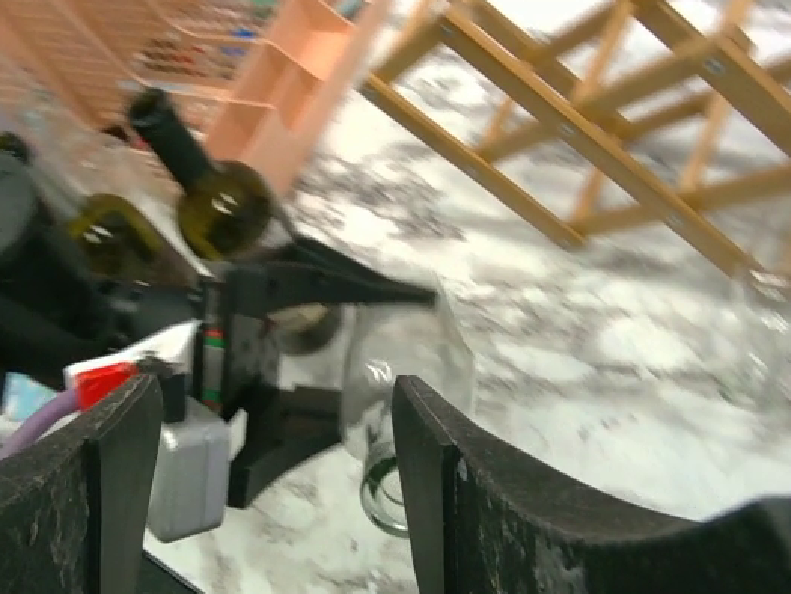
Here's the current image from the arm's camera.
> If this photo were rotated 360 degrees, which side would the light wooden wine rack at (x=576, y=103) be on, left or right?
right
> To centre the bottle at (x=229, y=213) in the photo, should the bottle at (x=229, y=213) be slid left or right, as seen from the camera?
right
